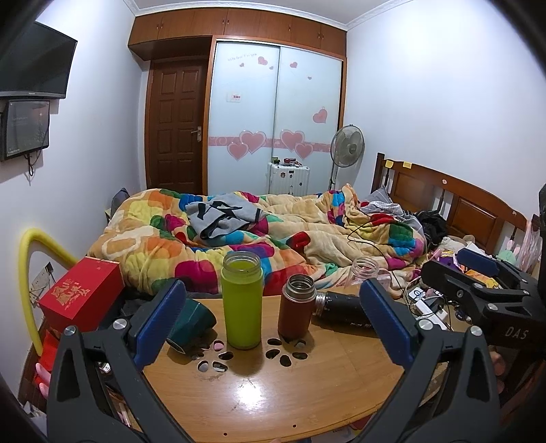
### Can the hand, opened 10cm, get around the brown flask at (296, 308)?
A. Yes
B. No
A.

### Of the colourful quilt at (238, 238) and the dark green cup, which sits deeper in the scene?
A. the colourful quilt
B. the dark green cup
A.

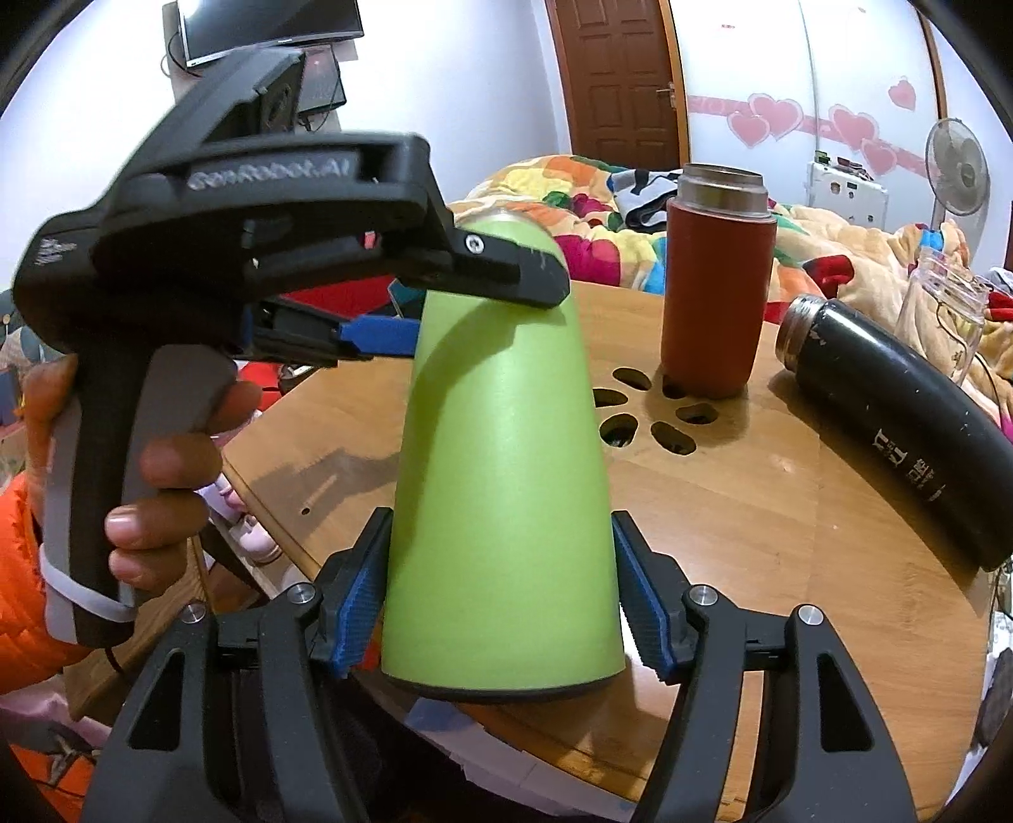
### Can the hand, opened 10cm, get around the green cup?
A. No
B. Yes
B.

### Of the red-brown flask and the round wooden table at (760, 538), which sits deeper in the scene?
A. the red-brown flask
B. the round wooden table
A.

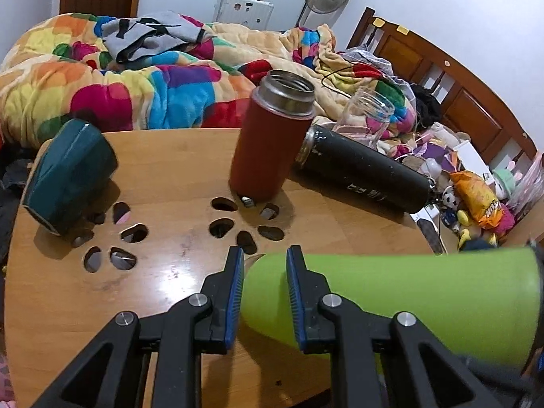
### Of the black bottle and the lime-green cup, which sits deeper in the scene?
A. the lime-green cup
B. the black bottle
B.

